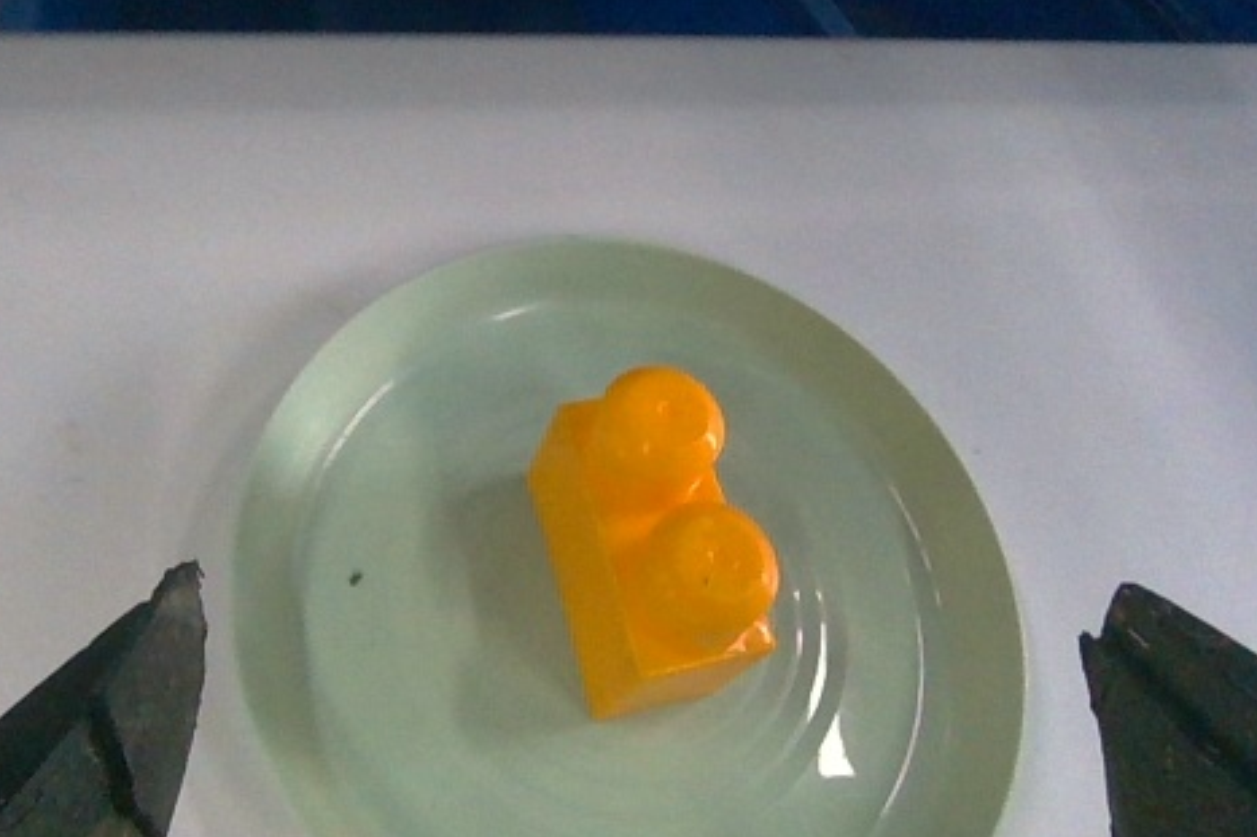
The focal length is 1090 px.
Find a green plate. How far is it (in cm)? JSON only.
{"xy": [437, 722], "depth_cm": 23.2}
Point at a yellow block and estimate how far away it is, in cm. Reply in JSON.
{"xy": [652, 536], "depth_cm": 21.5}
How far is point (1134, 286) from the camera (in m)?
0.36
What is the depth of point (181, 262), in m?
0.29
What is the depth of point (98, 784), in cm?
8.1
